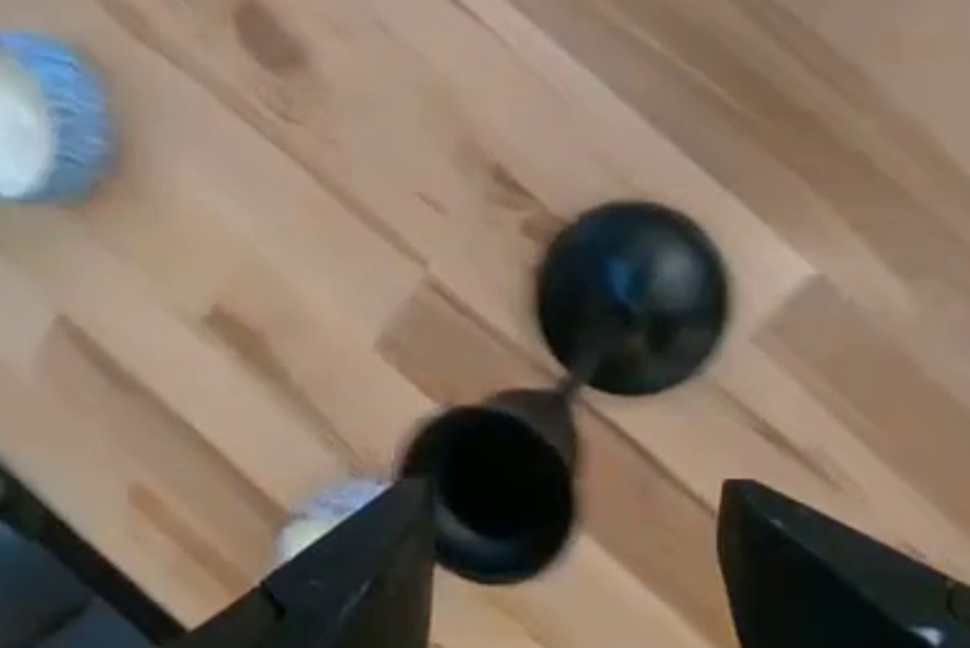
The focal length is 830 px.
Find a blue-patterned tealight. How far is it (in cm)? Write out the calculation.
Location: (16, 88)
Opposite edges: (20, 34), (20, 201)
Size in pixels = 201 − 34 = 167 px
True size ≈ 6.0 cm
Depth = focal length × true size ÷ size in pixels = 830 × 6.0 ÷ 167 = 29.8 cm
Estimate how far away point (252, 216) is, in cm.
32.6
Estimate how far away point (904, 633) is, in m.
0.066
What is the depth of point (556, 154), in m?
0.289
